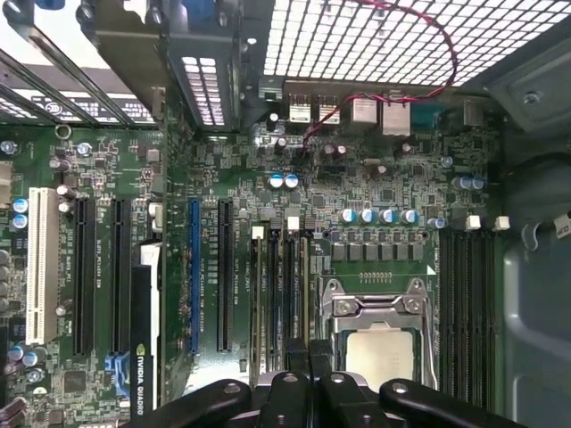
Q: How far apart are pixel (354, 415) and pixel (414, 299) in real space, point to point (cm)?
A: Roughly 15.3 centimetres in a straight line.
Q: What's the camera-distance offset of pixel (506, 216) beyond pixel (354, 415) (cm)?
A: Around 13.3 centimetres, I think.
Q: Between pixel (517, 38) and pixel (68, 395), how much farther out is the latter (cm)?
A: My estimate is 5.6 centimetres.
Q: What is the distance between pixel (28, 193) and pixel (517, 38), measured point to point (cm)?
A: About 26.1 centimetres, straight-line.
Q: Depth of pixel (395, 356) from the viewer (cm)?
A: The depth is 22.0 centimetres.
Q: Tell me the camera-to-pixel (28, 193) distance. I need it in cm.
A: The depth is 20.3 centimetres.
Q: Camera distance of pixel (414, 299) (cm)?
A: I'd estimate 22.6 centimetres.
